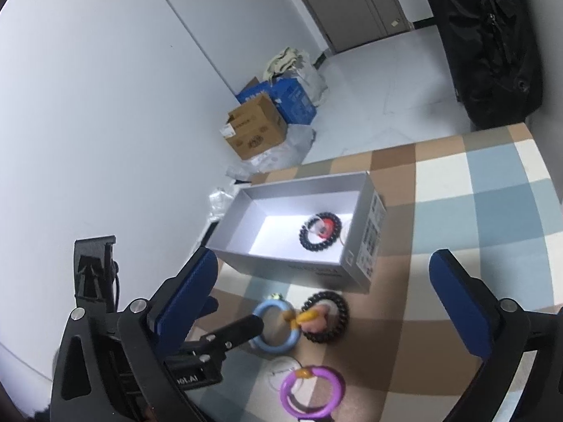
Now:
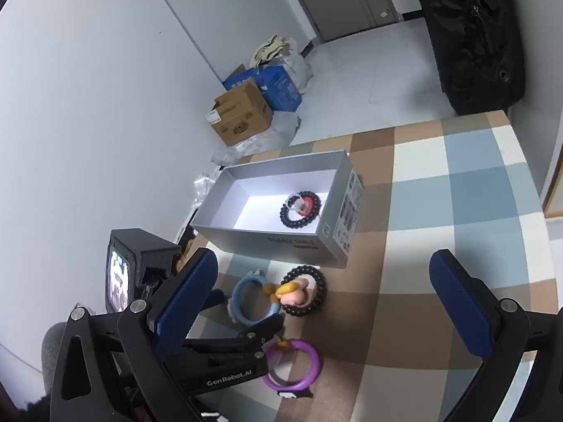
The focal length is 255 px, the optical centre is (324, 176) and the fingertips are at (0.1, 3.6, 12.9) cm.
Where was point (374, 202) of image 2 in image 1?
[397, 224]
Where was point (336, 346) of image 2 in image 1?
[359, 373]
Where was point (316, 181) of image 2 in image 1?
[337, 203]
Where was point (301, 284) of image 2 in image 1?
[323, 311]
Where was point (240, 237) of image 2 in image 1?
[259, 261]
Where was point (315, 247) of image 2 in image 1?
[338, 274]
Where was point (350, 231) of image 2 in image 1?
[373, 256]
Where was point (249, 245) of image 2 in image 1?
[268, 269]
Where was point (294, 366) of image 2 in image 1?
[315, 393]
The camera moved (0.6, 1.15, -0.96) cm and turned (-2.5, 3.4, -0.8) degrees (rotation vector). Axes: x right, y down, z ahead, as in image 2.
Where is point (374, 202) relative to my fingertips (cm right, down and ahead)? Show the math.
Match in image 1: (397, 224)
Lens distortion: too large to triangulate
Estimated depth ≈ 26.3 cm
Right of the camera = (x − centre x) × depth ÷ focal length = (374 − 324) × 26.3 ÷ 255 = 5.2 cm
Down from the camera = (y − centre y) × depth ÷ focal length = (202 − 176) × 26.3 ÷ 255 = 2.7 cm
Offset = (right, down, depth) − fingertips = (5.2, 2.7, 26.3) − (0.1, 3.6, 12.9) = (5.1, -0.9, 13.4) cm
Between the fingers? no
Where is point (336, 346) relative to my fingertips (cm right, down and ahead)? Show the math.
Match in image 1: (359, 373)
Lens distortion: too large to triangulate
Estimated depth ≈ 17.3 cm
Right of the camera ≈ 1.0 cm
Down from the camera ≈ 13.8 cm
Offset = (right, down, depth) − fingertips = (1.0, 13.8, 17.3) − (0.1, 3.6, 12.9) = (0.9, 10.2, 4.4) cm
Between the fingers? no
